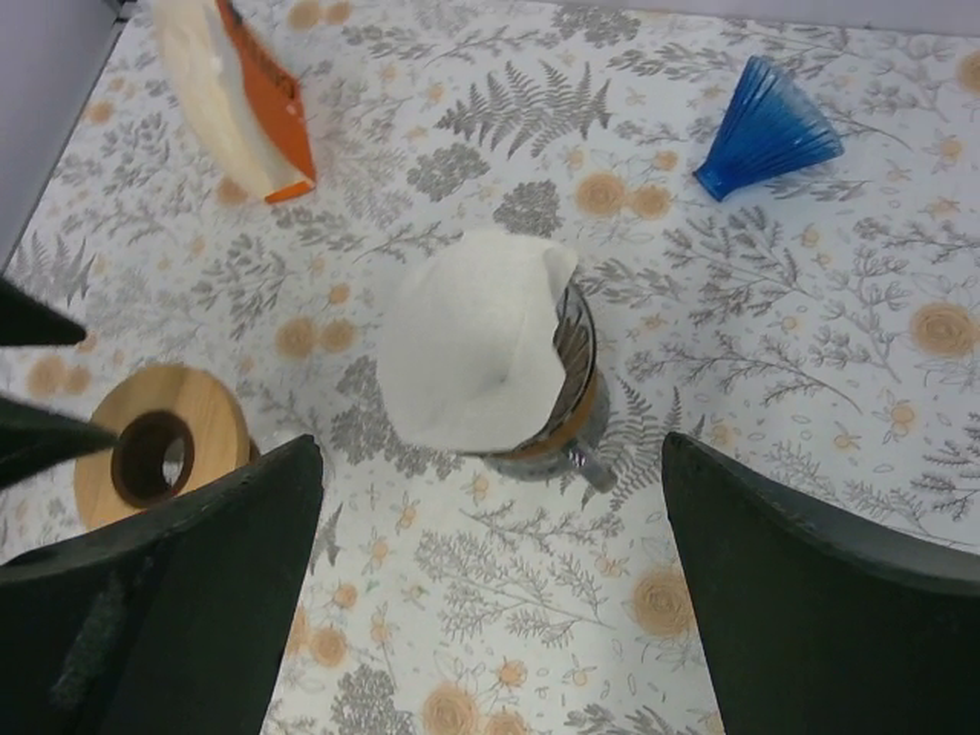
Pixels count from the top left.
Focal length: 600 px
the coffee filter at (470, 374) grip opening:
3.3 inches
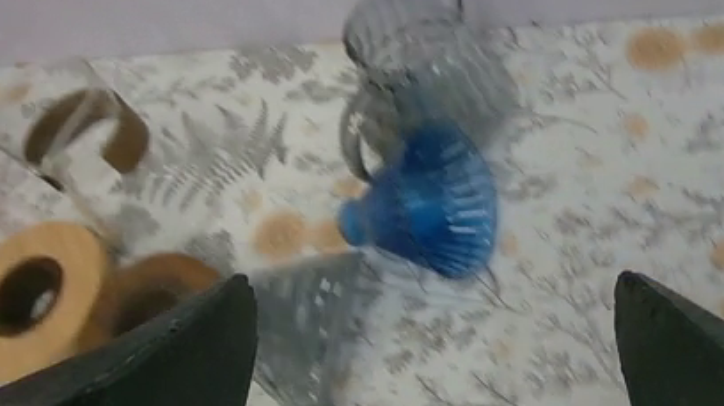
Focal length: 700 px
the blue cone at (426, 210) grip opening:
3.3 inches
